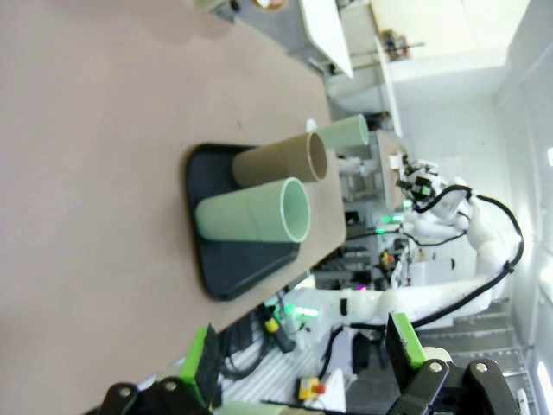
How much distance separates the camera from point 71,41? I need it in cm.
29.1 cm
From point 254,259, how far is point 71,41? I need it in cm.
48.4 cm
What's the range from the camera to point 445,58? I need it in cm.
294.6 cm
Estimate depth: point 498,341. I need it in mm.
3757 mm
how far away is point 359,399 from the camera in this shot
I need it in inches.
141.1 in
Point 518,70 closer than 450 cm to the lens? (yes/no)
yes
